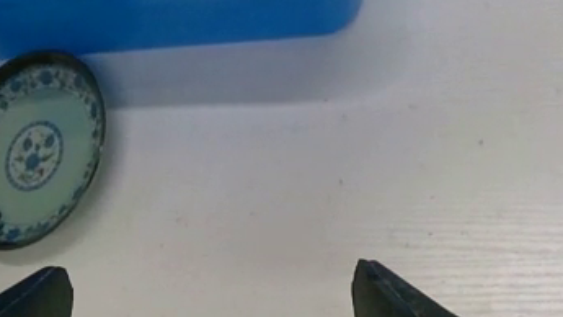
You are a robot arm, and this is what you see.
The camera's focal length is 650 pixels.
- how far to the plate near (28, 133) from the fingertips
- 38 cm.
